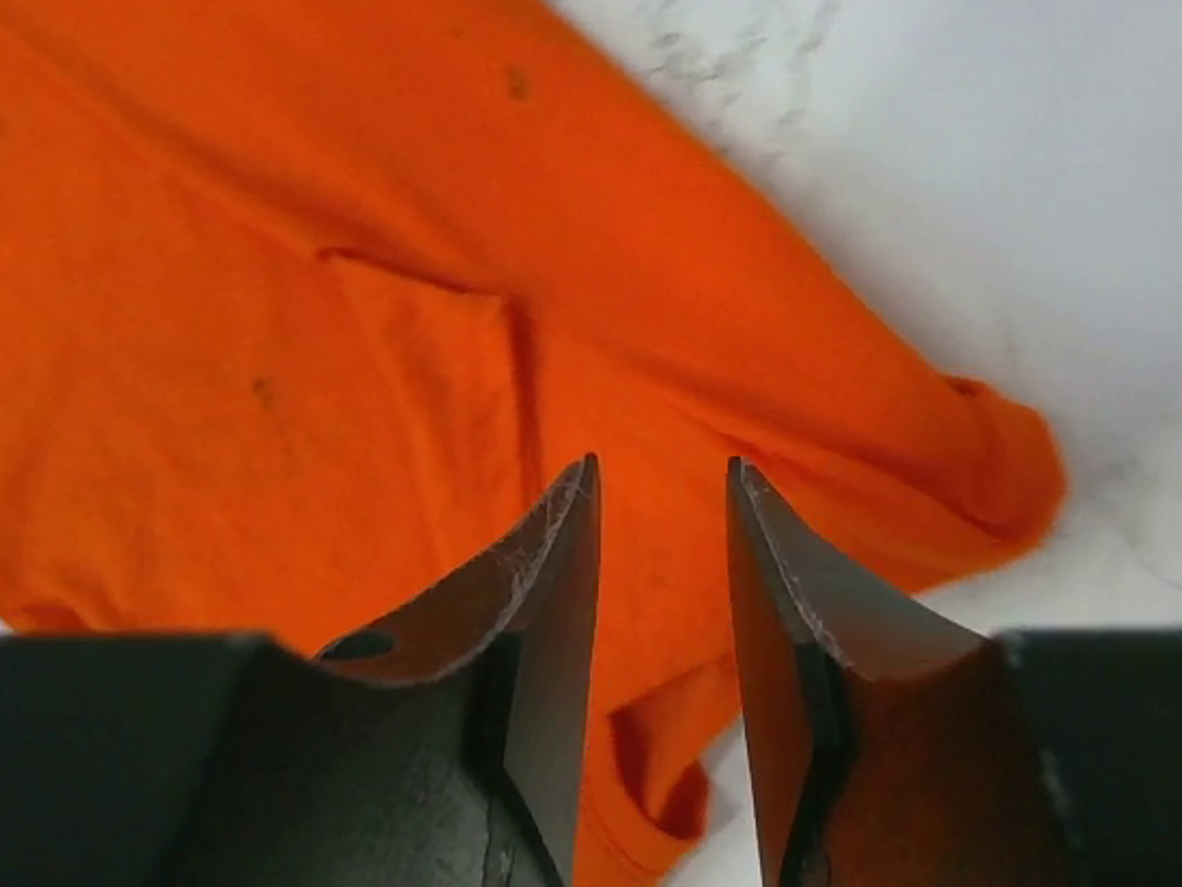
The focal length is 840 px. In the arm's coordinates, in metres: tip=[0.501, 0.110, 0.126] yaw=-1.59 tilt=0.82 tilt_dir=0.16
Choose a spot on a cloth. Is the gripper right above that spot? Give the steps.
Cloth: at (354, 252)
Where the gripper would land: (732, 420)
Offset right in the picture ≈ -0.128 m
Offset up in the picture ≈ 0.055 m
Picture right, in the arm's axes = (cos(yaw), sin(yaw)) = (cos(-1.59), sin(-1.59)) = (-0.019, -1.000)
Picture up, in the arm's axes = (-sin(yaw), cos(yaw)) = (1.000, -0.019)
Move = offset right * picture right + offset up * picture up = -0.128 * (-0.019, -1.000) + 0.055 * (1.000, -0.019) = (0.057, 0.127) m
New position = tip + move = (0.501, 0.110) + (0.057, 0.127) = (0.558, 0.237) m
Distance to move = sqrt(0.057^2 + 0.127^2) = 0.139 m
Lined up (within 0.02 m)? 0.139 >= 0.02, so no
